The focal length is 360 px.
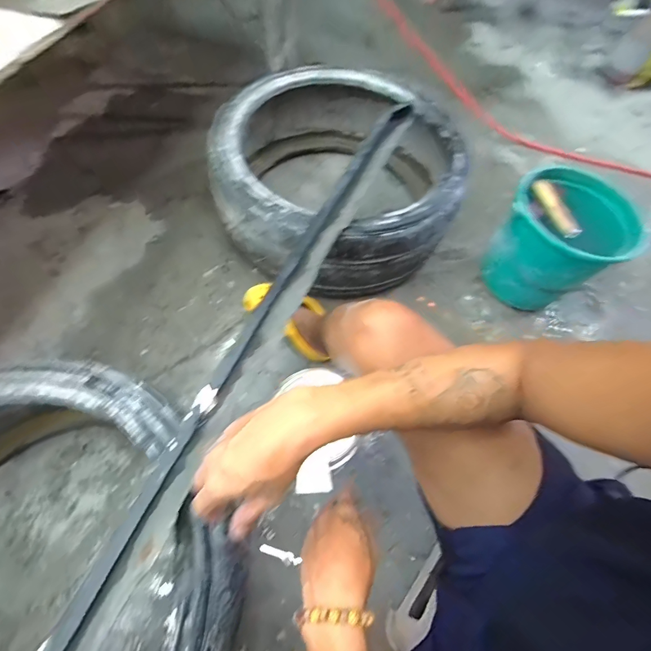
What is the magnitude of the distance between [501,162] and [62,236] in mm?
1386

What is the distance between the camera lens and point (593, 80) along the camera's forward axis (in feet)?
4.45

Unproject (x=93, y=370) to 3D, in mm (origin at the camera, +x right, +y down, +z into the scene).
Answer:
(-368, 72, 574)

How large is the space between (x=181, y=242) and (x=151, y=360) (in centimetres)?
35.8

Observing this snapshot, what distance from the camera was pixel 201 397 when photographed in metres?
0.54

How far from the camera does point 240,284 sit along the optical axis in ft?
3.06

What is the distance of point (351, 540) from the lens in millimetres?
365

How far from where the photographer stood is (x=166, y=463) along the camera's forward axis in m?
0.50

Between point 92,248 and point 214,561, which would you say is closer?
point 214,561

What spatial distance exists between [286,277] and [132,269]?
1.757 feet

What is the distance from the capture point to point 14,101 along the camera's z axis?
1042 millimetres

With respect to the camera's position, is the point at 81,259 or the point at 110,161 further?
the point at 110,161

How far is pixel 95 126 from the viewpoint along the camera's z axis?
1.10 metres

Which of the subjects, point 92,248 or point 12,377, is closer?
point 12,377

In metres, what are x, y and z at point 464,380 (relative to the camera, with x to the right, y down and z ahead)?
(0.125, 0.050, 0.327)

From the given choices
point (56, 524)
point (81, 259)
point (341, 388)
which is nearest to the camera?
point (341, 388)

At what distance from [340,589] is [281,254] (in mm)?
625

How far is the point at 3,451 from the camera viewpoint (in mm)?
802

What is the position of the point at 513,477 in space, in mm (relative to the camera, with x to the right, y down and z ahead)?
(206, 166, 396)

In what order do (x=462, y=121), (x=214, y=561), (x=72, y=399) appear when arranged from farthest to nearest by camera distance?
(x=462, y=121), (x=72, y=399), (x=214, y=561)

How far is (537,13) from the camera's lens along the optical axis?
1798 millimetres

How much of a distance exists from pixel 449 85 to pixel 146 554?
1.46m

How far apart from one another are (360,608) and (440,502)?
0.565 feet
